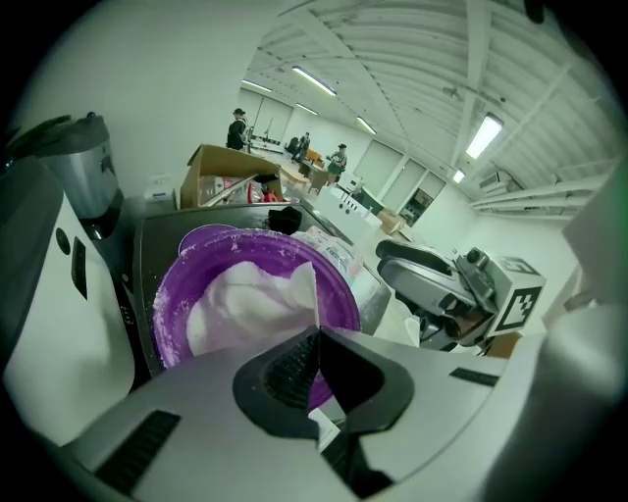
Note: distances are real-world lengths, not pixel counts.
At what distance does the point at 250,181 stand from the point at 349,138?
5636 millimetres

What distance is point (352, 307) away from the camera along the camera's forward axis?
14.2cm

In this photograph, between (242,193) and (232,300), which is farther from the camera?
(242,193)

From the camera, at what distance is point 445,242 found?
3619 millimetres

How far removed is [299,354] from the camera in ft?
0.259

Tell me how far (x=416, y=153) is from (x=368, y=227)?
11.182 feet

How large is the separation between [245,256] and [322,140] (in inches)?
251.27

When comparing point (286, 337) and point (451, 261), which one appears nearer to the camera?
point (286, 337)

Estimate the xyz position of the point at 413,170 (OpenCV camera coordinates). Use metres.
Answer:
(3.359, -2.861, 4.171)

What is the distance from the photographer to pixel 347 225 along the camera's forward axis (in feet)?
9.744

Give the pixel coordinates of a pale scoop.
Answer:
(302, 290)

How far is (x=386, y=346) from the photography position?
7.1 cm

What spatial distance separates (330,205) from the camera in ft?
10.227

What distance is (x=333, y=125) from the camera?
14.829 feet

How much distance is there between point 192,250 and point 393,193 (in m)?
5.896

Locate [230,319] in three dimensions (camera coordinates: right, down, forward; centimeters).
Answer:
(-8.6, 6.6, 13.0)

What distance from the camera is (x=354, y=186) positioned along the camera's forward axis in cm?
498.3

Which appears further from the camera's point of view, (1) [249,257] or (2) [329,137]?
(2) [329,137]
